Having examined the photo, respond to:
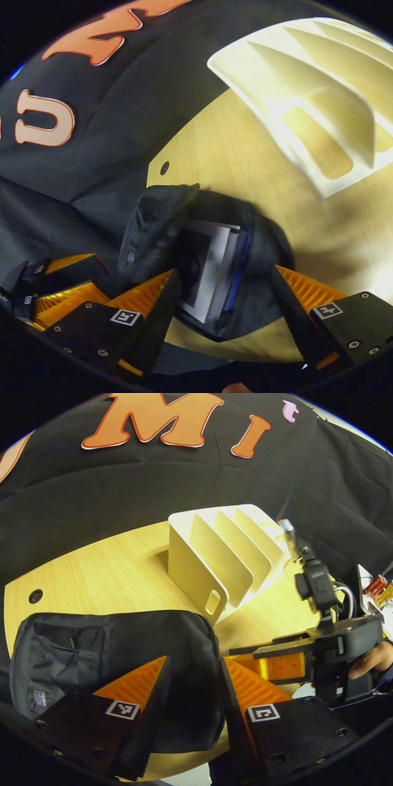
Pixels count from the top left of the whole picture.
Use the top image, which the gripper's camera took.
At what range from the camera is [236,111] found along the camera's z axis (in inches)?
15.55

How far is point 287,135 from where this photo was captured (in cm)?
24.4

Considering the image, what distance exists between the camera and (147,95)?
0.430m

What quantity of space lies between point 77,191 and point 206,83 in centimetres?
85.9

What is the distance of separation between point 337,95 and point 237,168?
258 millimetres

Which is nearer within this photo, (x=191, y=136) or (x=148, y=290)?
(x=148, y=290)

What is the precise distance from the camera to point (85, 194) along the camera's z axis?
0.826 m

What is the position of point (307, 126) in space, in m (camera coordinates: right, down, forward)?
(0.174, -0.132, 0.221)

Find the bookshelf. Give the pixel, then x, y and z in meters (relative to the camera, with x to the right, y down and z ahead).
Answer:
(331,103), at (0.219, -0.184, 0.187)

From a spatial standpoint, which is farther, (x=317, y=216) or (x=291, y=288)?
(x=317, y=216)

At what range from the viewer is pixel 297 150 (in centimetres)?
22.3

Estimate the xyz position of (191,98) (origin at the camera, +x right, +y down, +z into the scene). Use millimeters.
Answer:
(-27, -352, 480)

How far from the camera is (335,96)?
0.180 m

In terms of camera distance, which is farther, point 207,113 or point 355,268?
point 207,113

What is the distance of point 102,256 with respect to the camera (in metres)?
0.672

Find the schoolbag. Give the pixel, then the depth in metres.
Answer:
[266,246], 0.201 metres

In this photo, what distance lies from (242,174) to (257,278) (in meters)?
0.203

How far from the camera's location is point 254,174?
0.944ft

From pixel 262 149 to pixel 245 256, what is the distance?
0.212 meters
